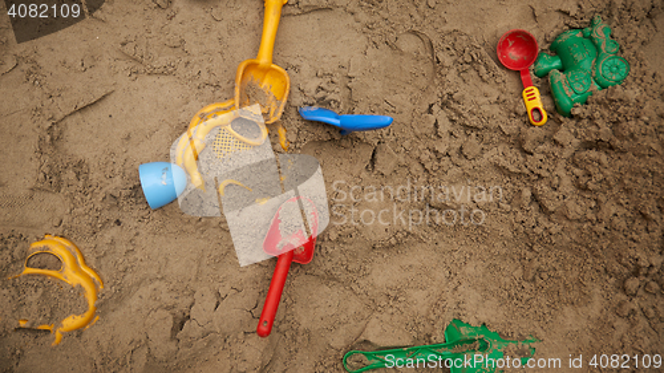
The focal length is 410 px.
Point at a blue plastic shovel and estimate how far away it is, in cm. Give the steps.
Position in the image: (345, 120)
Opposite edges: (300, 113), (391, 124)
Apparent span = √((391 − 300)² + (124 − 113)²) = 92 px
Actual span ≈ 12.1 cm
Depth = focal length × actual span ÷ apparent span = 410 × 12.1 ÷ 92 = 53.9 cm
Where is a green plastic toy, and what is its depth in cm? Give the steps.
Position in the image: (582, 65)
Opposite edges: (551, 90), (611, 39)
Apparent span = √((611 − 551)² + (90 − 39)²) = 79 px
Actual span ≈ 11.2 cm
Depth = focal length × actual span ÷ apparent span = 410 × 11.2 ÷ 79 = 58.1 cm
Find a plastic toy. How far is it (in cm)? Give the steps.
Position in the image: (287, 251)
Opposite edges: (262, 336), (303, 197)
Apparent span = √((303 − 262)² + (336 − 197)²) = 145 px
Actual span ≈ 20.5 cm
Depth = focal length × actual span ÷ apparent span = 410 × 20.5 ÷ 145 = 58.0 cm
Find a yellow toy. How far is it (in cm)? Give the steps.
Position in the image: (69, 276)
Opposite edges: (55, 236), (79, 328)
Apparent span = √((79 − 55)² + (328 − 236)²) = 95 px
Actual span ≈ 12.6 cm
Depth = focal length × actual span ÷ apparent span = 410 × 12.6 ÷ 95 = 54.4 cm
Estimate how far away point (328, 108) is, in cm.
59.8
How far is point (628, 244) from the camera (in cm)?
56.0
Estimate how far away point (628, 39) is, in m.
0.580
